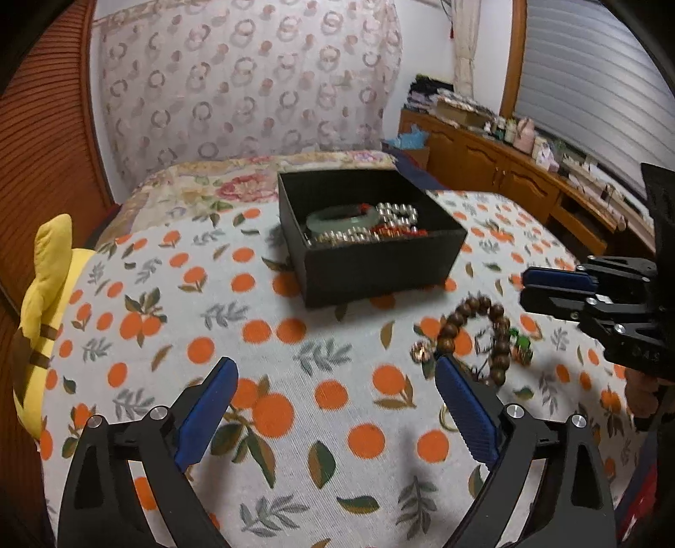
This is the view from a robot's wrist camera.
- Could you figure out which of the point at column 353, row 397 and the point at column 251, row 312 is farther away?
- The point at column 251, row 312.
- Please tell me the depth of the point at column 389, row 292 as seen from the camera. In centimeters, please.
- 20.3 cm.
- Order the point at column 419, row 445 and the point at column 436, row 281 by distance to the camera: which is closest?
- The point at column 419, row 445.
- Looking at this photo, what's the depth of the point at column 215, row 468? In centimeters, please.
- 10.5 cm.
- Find the depth of the point at column 460, row 154. In centimeters, please.
- 143.4 cm.
- How far is the point at column 353, row 397 from the point at column 436, row 281? In centimeters, please.
- 12.4 cm.
